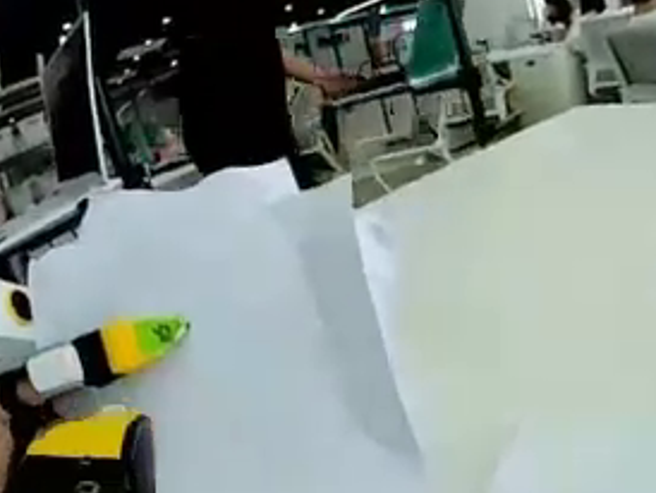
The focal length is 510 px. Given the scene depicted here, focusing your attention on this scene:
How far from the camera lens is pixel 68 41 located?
0.689 m

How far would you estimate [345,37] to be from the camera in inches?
179.66

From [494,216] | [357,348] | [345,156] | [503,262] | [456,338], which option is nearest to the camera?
[357,348]

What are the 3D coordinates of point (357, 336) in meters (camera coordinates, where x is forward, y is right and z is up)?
(0.249, 0.014, -0.045)

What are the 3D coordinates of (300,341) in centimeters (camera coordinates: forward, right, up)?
(25.9, -1.5, -4.9)

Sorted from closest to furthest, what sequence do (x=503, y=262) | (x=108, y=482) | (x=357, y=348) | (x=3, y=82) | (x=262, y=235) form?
(x=108, y=482) < (x=357, y=348) < (x=262, y=235) < (x=503, y=262) < (x=3, y=82)

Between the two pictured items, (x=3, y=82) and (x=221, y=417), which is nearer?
(x=221, y=417)

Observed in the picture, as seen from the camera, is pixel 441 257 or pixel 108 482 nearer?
pixel 108 482

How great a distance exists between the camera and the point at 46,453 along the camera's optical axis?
0.290 feet

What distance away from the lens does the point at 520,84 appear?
314.3 cm

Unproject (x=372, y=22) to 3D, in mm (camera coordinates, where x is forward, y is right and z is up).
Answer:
(4352, 357, 2070)

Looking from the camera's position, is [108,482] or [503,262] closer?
[108,482]

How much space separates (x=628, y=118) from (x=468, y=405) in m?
0.742

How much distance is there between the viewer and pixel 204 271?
28.6 cm

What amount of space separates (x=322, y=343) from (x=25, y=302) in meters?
0.216

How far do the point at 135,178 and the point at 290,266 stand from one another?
0.636 m

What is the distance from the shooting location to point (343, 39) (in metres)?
4.555

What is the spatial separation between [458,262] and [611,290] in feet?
0.527

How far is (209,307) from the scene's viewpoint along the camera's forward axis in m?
0.278

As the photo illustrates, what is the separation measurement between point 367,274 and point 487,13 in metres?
4.981

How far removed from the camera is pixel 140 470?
0.317ft

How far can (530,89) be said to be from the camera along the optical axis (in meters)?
3.121

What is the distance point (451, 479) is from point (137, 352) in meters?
0.177
